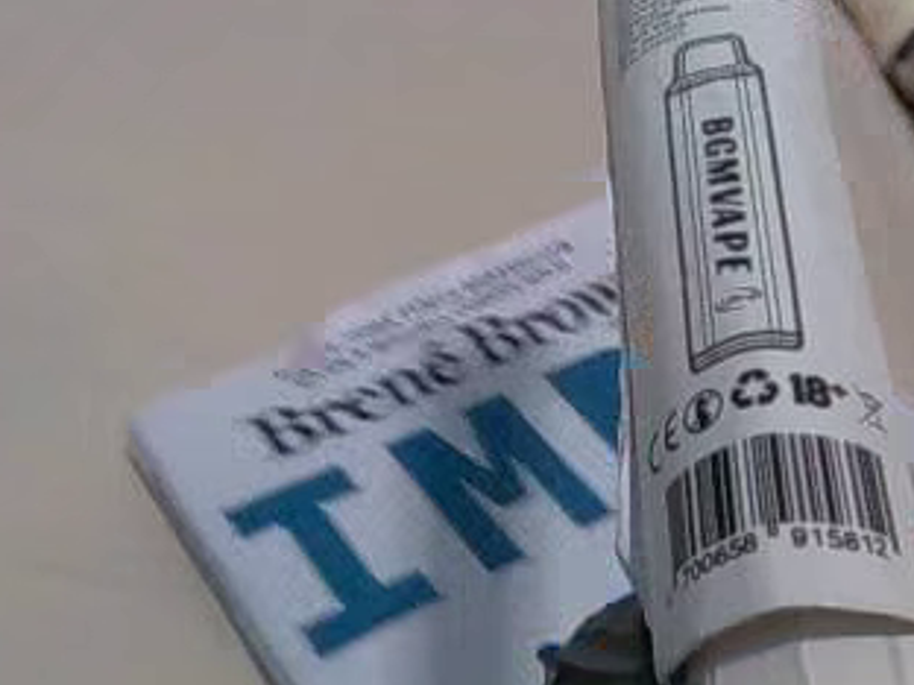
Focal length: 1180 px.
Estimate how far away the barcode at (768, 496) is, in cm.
8.6
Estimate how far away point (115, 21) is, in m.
0.35
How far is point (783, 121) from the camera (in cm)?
11.4
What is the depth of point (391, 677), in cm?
18.7
